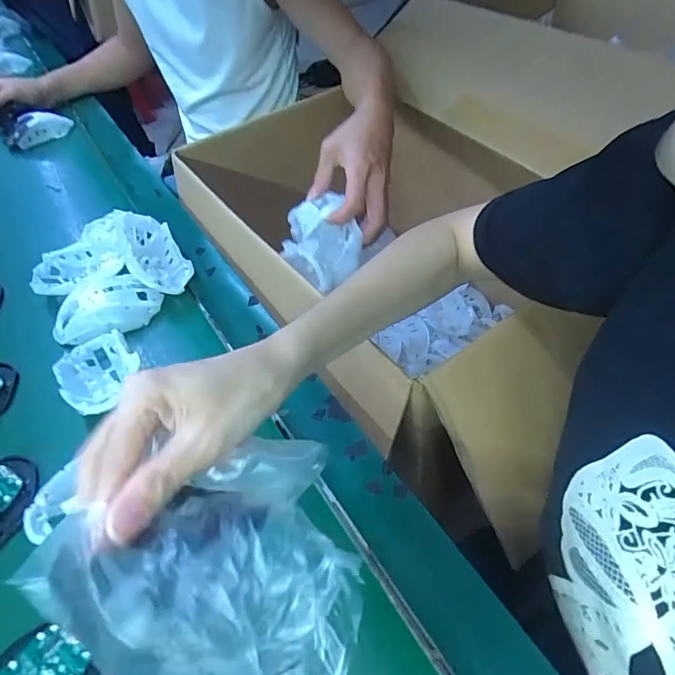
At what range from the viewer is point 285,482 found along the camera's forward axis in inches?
9.80

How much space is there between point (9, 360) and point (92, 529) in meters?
0.347

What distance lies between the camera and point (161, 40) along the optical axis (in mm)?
769

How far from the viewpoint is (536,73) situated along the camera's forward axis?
857 millimetres

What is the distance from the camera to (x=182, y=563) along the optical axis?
0.648ft

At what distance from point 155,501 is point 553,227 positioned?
0.266 metres

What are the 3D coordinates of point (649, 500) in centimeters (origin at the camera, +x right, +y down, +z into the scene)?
(13.8, 7.2, 20.3)

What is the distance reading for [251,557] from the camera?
8.13 inches

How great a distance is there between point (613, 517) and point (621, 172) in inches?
7.23

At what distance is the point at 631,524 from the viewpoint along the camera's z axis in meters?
0.208

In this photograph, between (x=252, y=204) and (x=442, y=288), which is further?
(x=252, y=204)

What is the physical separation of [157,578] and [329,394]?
231 millimetres

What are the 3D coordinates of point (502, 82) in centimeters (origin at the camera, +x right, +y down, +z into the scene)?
(31.4, -48.4, 86.9)

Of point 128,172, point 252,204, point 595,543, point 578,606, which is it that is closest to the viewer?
point 595,543

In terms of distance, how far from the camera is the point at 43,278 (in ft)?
1.708

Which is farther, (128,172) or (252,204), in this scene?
(252,204)

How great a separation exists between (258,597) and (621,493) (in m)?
0.174

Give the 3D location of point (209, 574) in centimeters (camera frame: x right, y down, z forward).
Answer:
(-5.6, 10.3, 20.0)

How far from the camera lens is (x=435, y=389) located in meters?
0.342

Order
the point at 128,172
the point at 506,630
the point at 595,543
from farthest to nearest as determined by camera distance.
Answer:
the point at 128,172 → the point at 506,630 → the point at 595,543

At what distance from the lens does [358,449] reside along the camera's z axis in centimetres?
37.2

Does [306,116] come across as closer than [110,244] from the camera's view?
No

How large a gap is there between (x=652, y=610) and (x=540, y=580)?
18.1 cm
